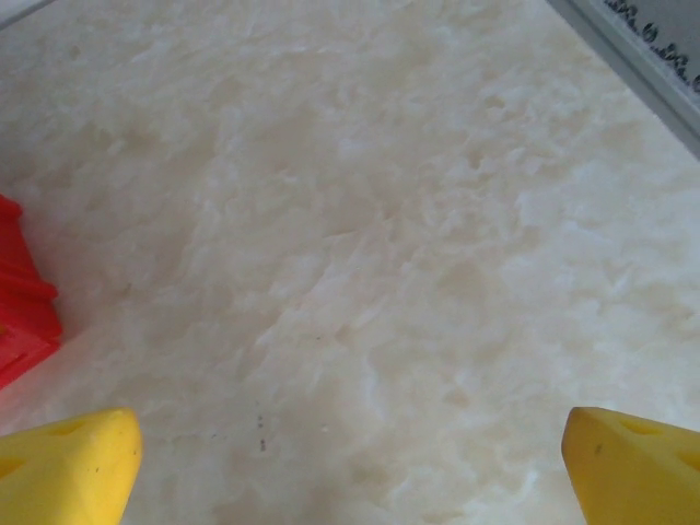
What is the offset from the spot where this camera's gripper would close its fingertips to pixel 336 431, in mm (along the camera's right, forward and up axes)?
(-9, 166, -64)

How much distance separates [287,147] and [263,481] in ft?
0.763

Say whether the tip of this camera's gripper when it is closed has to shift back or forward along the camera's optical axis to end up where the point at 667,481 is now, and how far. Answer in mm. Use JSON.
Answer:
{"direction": "back", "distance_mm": 26}

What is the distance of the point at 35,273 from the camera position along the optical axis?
0.328m

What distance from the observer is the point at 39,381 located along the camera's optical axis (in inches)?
12.08

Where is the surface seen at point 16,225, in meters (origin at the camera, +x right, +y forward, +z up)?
(-0.276, 0.352, 0.034)

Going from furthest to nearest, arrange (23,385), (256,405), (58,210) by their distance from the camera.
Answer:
1. (58,210)
2. (23,385)
3. (256,405)

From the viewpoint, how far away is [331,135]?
32.5 cm

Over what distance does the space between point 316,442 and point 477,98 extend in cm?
26.0

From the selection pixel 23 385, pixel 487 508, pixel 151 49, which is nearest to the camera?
pixel 487 508

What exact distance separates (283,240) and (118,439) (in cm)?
22.7

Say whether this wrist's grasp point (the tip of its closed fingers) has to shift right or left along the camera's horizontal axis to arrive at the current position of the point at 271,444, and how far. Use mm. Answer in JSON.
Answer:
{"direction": "left", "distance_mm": 49}

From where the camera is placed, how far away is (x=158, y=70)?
0.380 meters

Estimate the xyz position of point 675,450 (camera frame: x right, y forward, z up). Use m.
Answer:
(0.055, 0.072, -0.031)

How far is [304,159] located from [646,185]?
0.230 m

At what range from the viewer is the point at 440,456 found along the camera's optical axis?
0.802 ft

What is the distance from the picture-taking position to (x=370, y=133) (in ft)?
1.046

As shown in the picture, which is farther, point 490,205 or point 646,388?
point 490,205

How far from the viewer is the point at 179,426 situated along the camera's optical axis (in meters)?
0.278

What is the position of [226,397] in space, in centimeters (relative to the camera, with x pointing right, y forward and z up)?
(-8.0, 27.8, -8.4)

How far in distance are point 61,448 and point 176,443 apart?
228 millimetres

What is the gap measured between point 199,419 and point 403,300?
0.499 feet

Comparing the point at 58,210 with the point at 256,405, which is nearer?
the point at 256,405

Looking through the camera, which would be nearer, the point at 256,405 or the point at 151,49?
the point at 256,405

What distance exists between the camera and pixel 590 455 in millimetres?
86

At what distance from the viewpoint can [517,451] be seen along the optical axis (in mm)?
238

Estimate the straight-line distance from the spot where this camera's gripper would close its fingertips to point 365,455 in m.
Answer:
0.176
